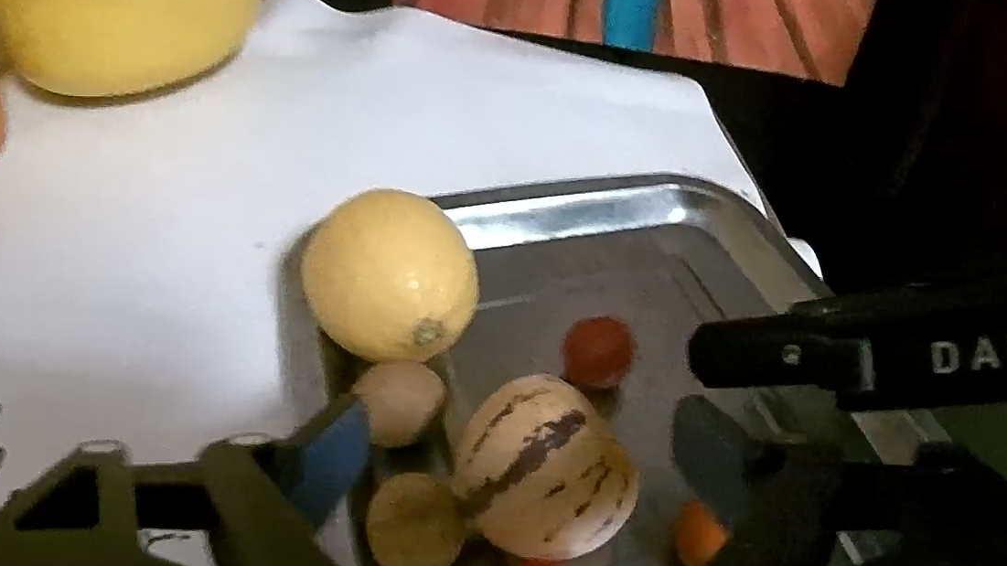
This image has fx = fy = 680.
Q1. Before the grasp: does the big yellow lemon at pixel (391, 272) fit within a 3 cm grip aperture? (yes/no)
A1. no

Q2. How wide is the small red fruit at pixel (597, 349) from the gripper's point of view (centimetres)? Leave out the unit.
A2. 2.4

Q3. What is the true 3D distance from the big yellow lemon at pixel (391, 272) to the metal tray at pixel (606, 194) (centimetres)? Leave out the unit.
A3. 12.8

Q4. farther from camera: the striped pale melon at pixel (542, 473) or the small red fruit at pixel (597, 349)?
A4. small red fruit

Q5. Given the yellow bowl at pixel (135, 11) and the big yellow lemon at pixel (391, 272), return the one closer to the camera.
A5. big yellow lemon

